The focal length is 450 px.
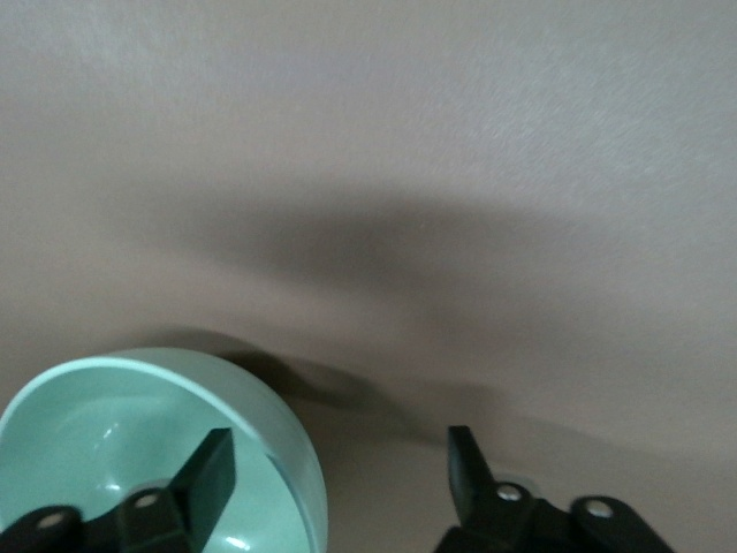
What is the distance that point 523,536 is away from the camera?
3.72 inches

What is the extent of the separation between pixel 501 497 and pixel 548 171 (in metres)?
0.11

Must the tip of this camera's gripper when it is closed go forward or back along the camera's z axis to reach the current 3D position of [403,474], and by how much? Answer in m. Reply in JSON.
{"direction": "forward", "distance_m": 0.029}

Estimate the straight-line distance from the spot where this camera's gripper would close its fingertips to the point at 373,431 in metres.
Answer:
0.03

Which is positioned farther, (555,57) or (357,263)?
(357,263)

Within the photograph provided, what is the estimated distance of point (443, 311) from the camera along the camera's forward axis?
0.17 meters

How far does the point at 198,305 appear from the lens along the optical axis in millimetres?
196

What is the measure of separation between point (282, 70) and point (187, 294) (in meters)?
0.10

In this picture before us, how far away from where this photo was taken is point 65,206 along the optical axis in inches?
7.91

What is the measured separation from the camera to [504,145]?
15.5 cm

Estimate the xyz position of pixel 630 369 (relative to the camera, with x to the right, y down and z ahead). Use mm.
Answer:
(95, 33, 162)

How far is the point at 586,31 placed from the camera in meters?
0.14

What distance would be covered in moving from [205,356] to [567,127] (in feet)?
0.52

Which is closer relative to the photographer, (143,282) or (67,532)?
(67,532)

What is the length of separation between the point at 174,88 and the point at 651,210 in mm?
183

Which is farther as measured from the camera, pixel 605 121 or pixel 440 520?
pixel 440 520

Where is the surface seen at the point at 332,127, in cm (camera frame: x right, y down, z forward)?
(-1.5, -5.6, 16.7)

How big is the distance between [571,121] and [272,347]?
0.475 feet

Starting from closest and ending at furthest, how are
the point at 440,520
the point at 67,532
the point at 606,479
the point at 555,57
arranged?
the point at 67,532 < the point at 555,57 < the point at 606,479 < the point at 440,520

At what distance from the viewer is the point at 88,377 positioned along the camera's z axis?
0.17 metres

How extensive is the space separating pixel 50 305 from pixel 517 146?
22.4cm

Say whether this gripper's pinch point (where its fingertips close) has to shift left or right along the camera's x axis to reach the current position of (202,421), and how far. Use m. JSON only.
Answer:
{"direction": "left", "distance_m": 0.067}

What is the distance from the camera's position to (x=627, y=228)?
0.499ft

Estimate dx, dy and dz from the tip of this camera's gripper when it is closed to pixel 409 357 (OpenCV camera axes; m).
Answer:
(0.026, -0.028, 0.017)

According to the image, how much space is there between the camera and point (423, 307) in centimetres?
17.4

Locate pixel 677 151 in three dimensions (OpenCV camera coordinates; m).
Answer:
(0.100, -0.041, 0.144)

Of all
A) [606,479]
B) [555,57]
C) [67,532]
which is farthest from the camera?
[606,479]
